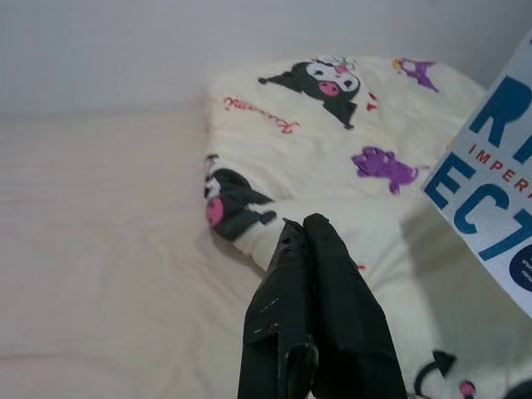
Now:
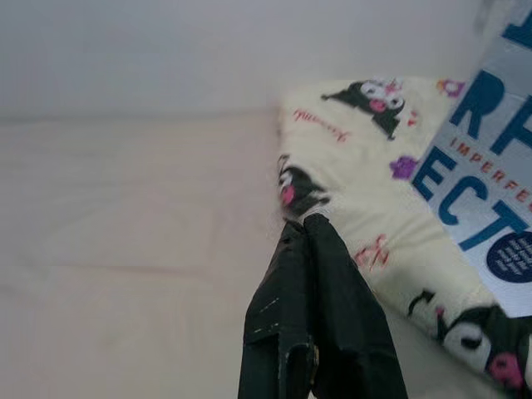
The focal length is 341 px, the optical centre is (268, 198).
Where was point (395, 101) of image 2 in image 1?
[349, 83]
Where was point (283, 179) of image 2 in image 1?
[209, 188]
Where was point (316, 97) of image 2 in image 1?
[251, 81]
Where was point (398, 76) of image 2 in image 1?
[348, 54]
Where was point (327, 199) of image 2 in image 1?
[273, 212]
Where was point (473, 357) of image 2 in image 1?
out of view
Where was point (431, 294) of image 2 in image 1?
[451, 359]
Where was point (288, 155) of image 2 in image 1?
[216, 155]
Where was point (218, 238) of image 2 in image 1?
[112, 286]
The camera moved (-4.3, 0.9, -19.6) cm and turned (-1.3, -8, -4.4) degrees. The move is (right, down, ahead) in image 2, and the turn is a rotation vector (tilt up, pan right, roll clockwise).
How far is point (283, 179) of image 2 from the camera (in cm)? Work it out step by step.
In image 1: (209, 188)
Lens distortion: small
With the camera's turn undone = (209, 188) rotated by (1.3, 8, 4.4) degrees = (258, 178)
Disparity in x = 258 − 283 = -25 px
Pixels from centre = 258 − 268 = -10 px
Depth = (focal length × move right − pixels from centre × move ahead) ÷ disparity = (341 × (-4.3) − (-10) × (-19.6)) ÷ (-25) = (-1466.3 − 196) ÷ (-25) = -1662.3 ÷ (-25) = 66.5 cm
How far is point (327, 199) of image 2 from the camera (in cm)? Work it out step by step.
In image 1: (273, 212)
Lens distortion: small
With the camera's turn undone = (273, 212) rotated by (1.3, 8, 4.4) degrees = (320, 207)
Disparity in y = 207 − 199 = 8 px, too small to triangulate
Depth by eye ≈ 55.8 cm
